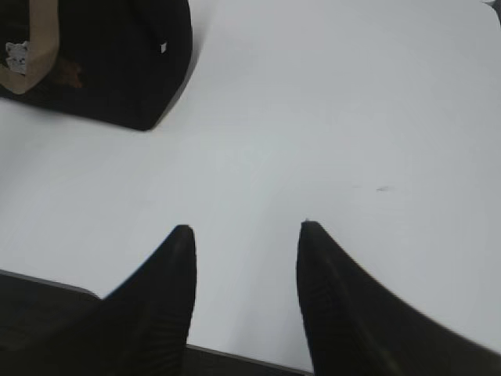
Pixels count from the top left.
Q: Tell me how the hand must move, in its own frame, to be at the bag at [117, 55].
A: 10.8cm to the left, 2.8cm up and 25.0cm forward in the gripper frame.
